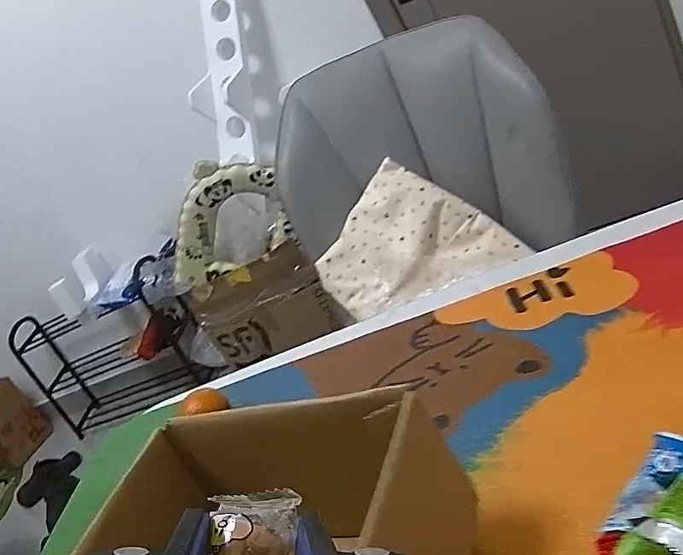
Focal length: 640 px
* **farther of the spot at column 650, row 105 and the spot at column 303, row 109:** the spot at column 650, row 105
* **the spot at column 526, row 154 range from camera:** 0.94 m
* **the spot at column 86, row 321 ↔ the spot at column 233, row 199 distance:** 0.75 m
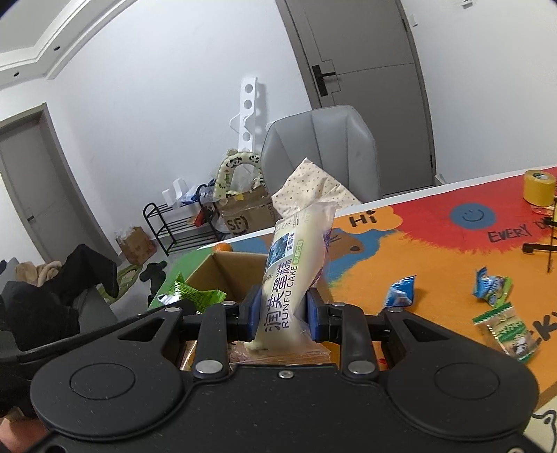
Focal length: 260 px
* **farther of the spot at column 337, row 184 and the spot at column 215, row 36:** the spot at column 215, row 36
* **the spot at column 98, row 379 range from camera:** 0.04 m
* **the spot at column 176, row 62 ↔ the spot at column 337, row 184 distance:** 1.63 m
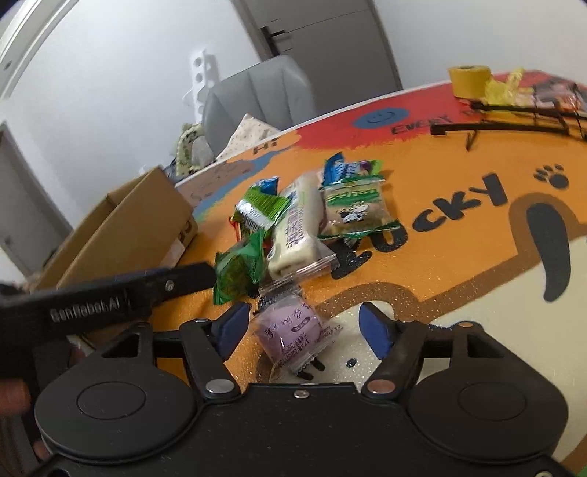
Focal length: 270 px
* **farther of the spot at column 223, row 470 and the spot at column 244, row 208:** the spot at column 244, row 208
* **the spot at column 72, row 292 range from camera:** 0.09 m
* **the spot at column 164, row 263 ↔ the spot at column 236, row 313 distance:** 0.19 m
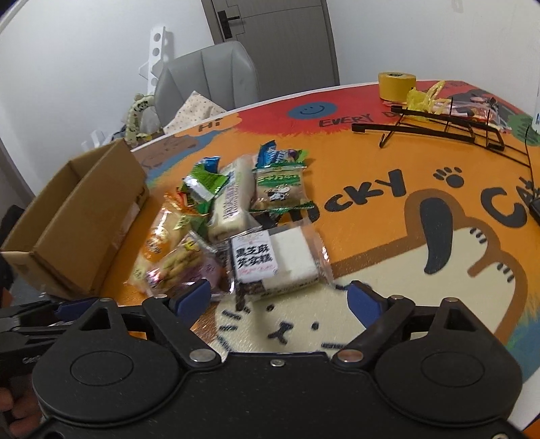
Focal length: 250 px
* **farther of the spot at column 176, row 156 and the spot at column 330, row 312:** the spot at column 176, row 156
* **the spot at column 481, row 238 range from camera:** 0.18 m
* **the spot at column 469, row 278 ↔ the spot at column 284, row 110 distance:** 0.44 m
